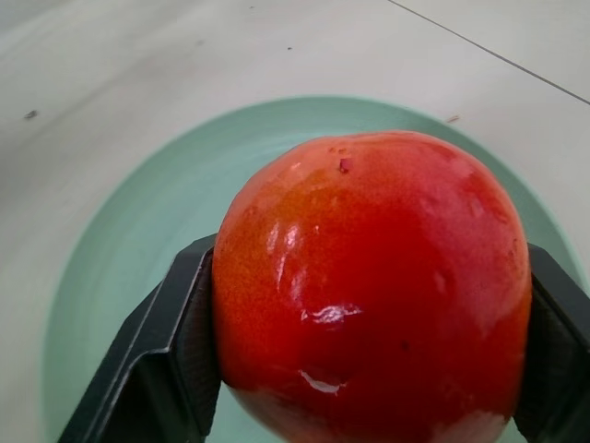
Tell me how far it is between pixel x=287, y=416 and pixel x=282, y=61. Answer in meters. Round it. 0.24 meters
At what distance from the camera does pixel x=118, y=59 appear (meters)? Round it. 0.28 meters
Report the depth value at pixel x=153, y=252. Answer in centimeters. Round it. 17 centimeters
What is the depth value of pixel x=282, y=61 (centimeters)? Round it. 25 centimeters
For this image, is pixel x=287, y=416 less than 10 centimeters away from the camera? yes
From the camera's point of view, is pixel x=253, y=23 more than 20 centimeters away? yes
